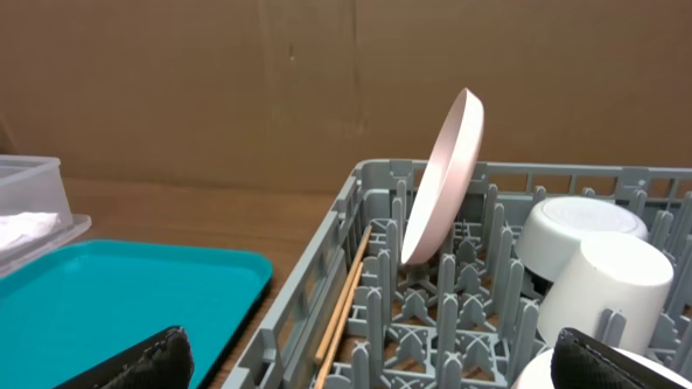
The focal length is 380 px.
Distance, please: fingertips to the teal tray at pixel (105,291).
approximately 44.5 centimeters

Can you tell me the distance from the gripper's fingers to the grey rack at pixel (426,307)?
approximately 26.8 centimeters

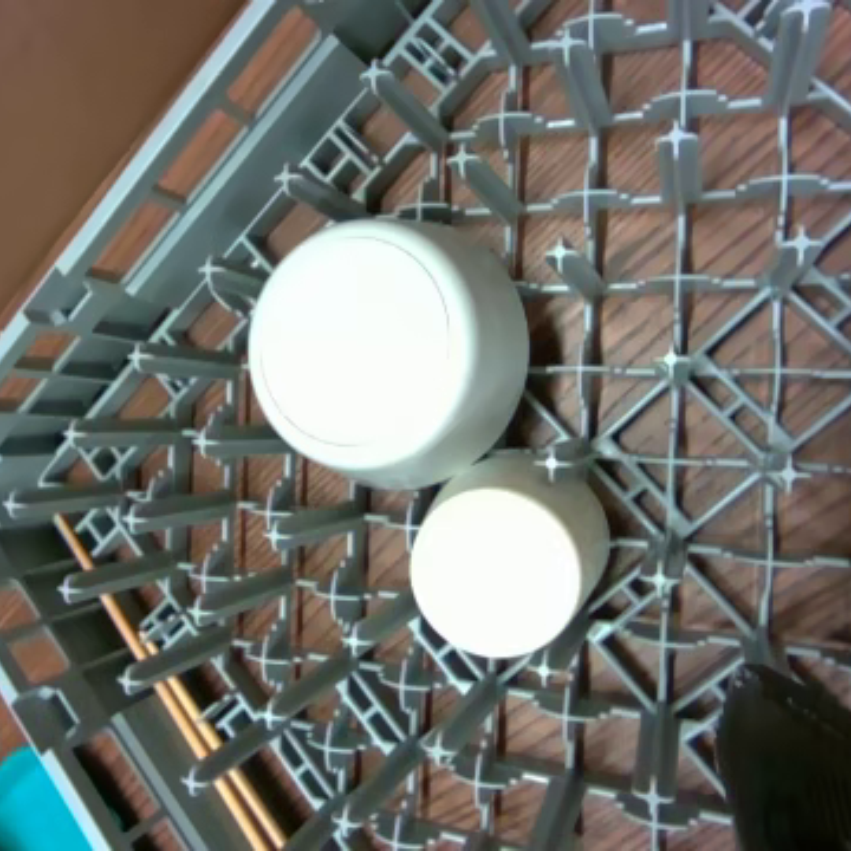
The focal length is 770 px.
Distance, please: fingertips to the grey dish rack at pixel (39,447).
approximately 40.4 centimeters

